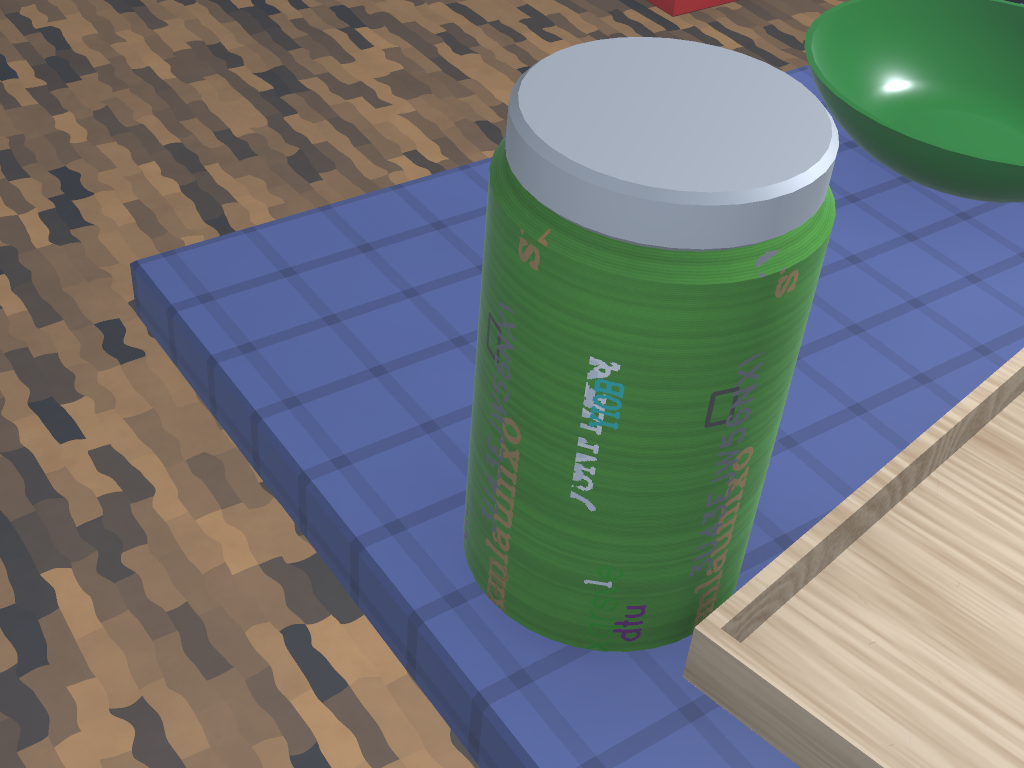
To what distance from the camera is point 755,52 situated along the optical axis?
7.521 ft

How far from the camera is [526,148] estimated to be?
0.30m

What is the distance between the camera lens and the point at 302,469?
1.396 feet

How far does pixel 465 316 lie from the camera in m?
0.49

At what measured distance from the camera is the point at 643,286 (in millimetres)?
293

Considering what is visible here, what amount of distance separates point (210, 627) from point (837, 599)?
0.97 metres

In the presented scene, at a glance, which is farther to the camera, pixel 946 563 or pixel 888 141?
pixel 888 141

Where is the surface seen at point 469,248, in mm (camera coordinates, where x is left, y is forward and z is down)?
(16, 526, -53)

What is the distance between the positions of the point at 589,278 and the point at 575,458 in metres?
0.05

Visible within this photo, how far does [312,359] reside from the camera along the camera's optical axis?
0.47 m

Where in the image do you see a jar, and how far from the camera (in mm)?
(638, 331), 301 mm

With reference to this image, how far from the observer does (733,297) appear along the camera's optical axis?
297mm

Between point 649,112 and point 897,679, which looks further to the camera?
point 897,679

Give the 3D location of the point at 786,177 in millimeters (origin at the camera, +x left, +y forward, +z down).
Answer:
(-59, 290, -44)

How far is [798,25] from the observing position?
238.7 cm

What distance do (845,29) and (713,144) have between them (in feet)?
1.19

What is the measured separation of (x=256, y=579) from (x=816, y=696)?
1017 mm
